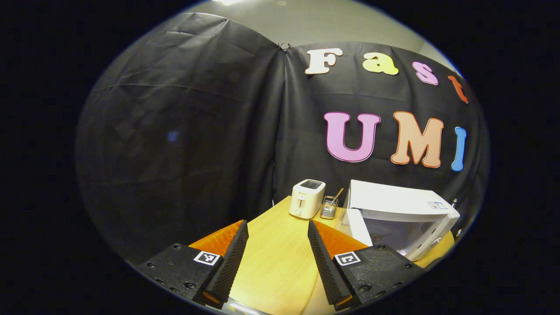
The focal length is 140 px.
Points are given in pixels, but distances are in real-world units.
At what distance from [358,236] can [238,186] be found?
2.035ft

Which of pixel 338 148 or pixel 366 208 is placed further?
pixel 338 148

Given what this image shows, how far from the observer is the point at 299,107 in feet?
2.669

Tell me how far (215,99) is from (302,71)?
25.30 inches

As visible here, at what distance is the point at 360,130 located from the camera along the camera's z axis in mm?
632

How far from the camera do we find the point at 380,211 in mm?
232

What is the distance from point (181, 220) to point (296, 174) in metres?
0.705

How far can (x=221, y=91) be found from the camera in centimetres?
51.2

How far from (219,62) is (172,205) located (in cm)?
73.6

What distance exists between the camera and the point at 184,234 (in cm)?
42.7

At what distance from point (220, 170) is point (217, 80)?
0.465 meters

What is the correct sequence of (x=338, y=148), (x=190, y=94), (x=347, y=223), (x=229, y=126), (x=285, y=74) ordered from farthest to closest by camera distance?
(x=285, y=74)
(x=338, y=148)
(x=229, y=126)
(x=190, y=94)
(x=347, y=223)

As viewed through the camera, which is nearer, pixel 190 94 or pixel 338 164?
pixel 190 94

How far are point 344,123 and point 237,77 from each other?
2.052 feet

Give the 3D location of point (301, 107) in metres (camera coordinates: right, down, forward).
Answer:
(0.138, -0.374, 0.806)

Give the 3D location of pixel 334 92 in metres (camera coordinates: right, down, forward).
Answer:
(0.316, -0.447, 0.679)

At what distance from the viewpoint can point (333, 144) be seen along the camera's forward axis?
0.726 meters

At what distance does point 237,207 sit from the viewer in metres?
0.709

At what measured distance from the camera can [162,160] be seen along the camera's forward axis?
355 mm

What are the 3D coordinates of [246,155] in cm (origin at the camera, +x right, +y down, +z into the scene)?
(-17.8, -2.7, 73.6)

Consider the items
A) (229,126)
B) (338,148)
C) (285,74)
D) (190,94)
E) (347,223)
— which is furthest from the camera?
(285,74)

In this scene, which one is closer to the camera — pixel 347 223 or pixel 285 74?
pixel 347 223

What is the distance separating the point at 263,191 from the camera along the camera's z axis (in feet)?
2.851
